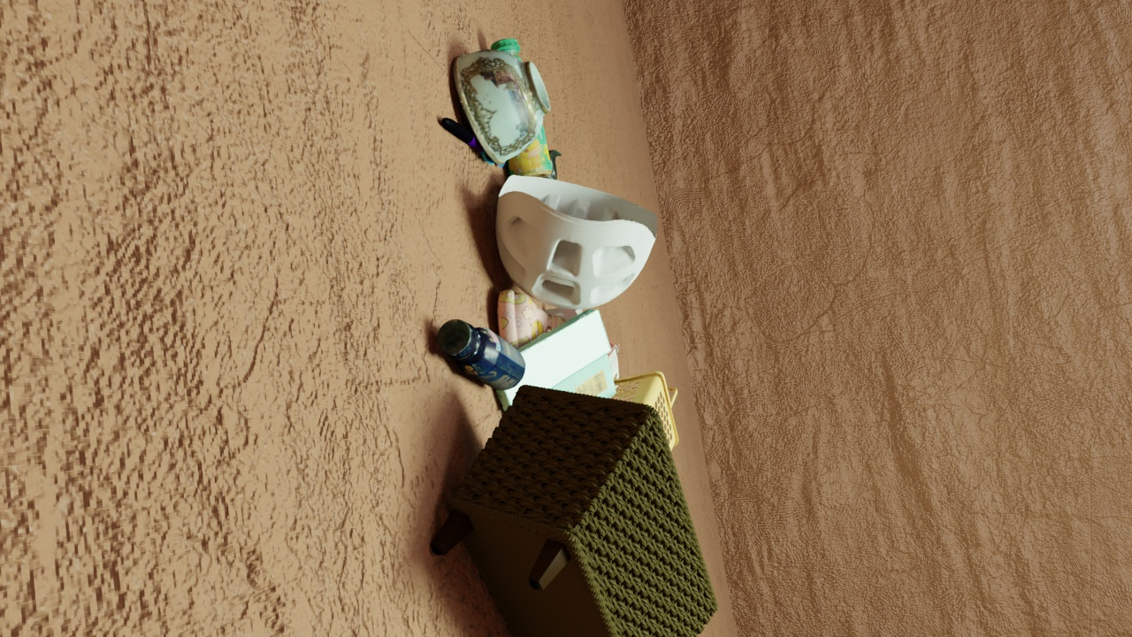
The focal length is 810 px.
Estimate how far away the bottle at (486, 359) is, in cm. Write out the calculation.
Edge pixels: (440, 326), (520, 381)
True size parallel to the image plane: about 10.9 cm
Size in the image = sqrt((520 - 440)^2 + (381 - 326)^2) = 97 px
Distance = focal length * true size / size in the image = 810 * 10.9 / 97 = 91.0 cm
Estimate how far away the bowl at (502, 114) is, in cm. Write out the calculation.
Edge pixels: (475, 52), (520, 154)
True size parallel to the image plane: about 15.4 cm
Size in the image = sqrt((520 - 475)^2 + (154 - 52)^2) = 111 px
Distance = focal length * true size / size in the image = 810 * 15.4 / 111 = 112.4 cm
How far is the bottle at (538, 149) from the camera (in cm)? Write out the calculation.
Edge pixels: (515, 38), (532, 176)
True size parallel to the image plane: about 21.3 cm
Size in the image = sqrt((532 - 515)^2 + (176 - 38)^2) = 139 px
Distance = focal length * true size / size in the image = 810 * 21.3 / 139 = 124.1 cm
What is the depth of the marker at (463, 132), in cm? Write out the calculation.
Edge pixels: (439, 119), (483, 150)
True size parallel to the image plane: about 7.0 cm
Size in the image = sqrt((483 - 439)^2 + (150 - 119)^2) = 54 px
Distance = focal length * true size / size in the image = 810 * 7.0 / 54 = 105.0 cm
